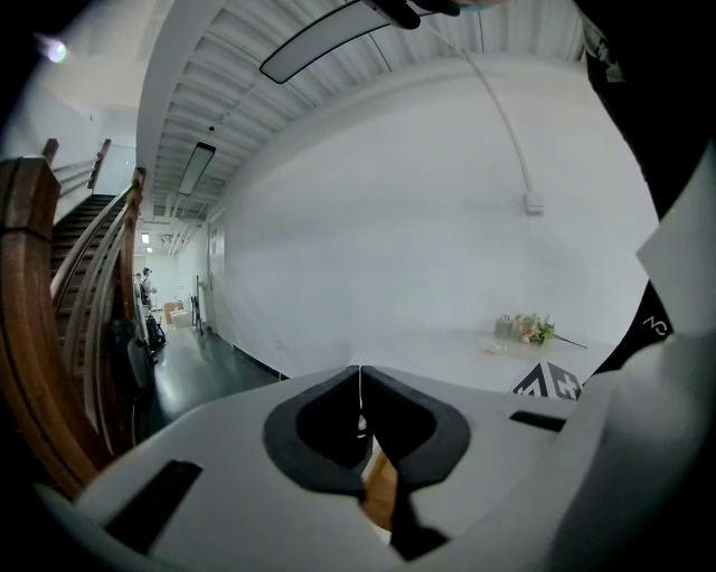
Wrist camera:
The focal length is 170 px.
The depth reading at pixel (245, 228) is 64 inches.
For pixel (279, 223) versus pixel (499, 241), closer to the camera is pixel (499, 241).
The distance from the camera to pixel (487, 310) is 25 inches.
